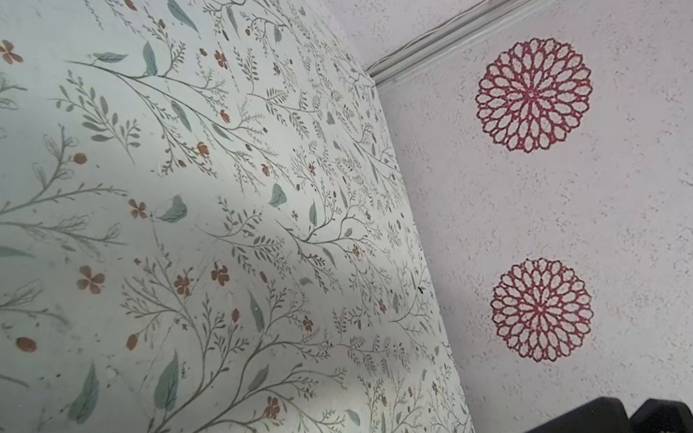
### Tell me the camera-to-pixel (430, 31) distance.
Estimated at 90.2 cm.

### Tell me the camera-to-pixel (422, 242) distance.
Estimated at 87.8 cm.

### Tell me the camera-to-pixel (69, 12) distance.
Estimated at 28.9 cm.

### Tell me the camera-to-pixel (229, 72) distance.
Estimated at 42.7 cm.

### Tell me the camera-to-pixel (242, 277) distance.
Estimated at 33.7 cm.

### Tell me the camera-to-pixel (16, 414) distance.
Estimated at 18.6 cm.

